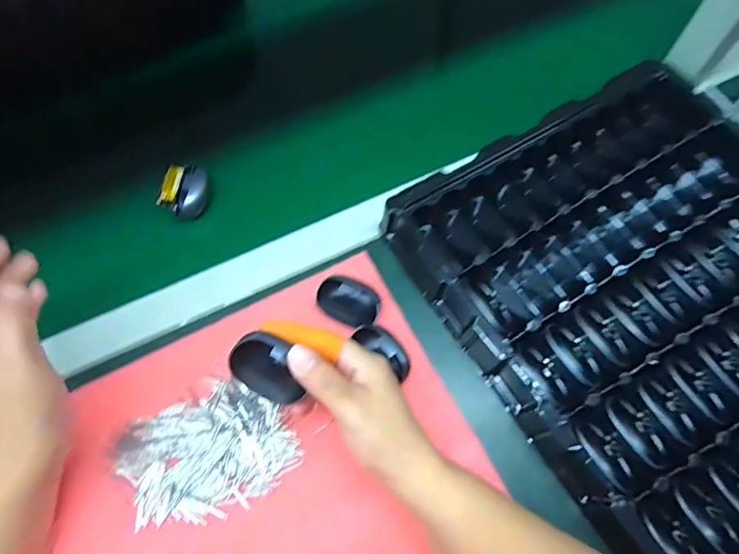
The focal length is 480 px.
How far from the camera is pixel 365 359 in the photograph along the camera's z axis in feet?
1.073

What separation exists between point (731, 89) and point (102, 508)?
0.731 m

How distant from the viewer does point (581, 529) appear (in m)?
0.366

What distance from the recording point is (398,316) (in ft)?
1.405

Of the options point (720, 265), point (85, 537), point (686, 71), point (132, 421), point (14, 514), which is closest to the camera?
point (14, 514)

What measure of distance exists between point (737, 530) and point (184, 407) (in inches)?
16.82

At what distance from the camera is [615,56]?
24.21 inches

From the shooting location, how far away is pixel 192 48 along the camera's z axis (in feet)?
2.103

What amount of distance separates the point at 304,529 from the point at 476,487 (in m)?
0.141

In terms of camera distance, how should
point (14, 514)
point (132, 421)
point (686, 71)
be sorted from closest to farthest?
1. point (14, 514)
2. point (132, 421)
3. point (686, 71)

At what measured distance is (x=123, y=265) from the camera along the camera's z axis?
1.844 feet

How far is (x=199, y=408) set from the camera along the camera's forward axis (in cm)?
38.9

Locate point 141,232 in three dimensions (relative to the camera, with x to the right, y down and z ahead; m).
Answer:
(-0.263, -0.050, 0.546)

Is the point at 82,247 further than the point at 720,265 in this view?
Yes

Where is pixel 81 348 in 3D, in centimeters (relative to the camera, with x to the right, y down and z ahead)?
(-26.0, 6.5, 41.9)

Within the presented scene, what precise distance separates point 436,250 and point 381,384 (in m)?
0.162

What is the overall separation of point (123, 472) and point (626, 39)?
28.31 inches

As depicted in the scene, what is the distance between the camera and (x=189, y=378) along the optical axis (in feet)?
1.328

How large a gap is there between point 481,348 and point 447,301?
0.053m

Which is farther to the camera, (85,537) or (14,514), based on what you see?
(85,537)

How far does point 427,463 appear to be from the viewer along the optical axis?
11.83 inches

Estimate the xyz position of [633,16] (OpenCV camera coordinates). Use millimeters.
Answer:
(323, -319, 627)
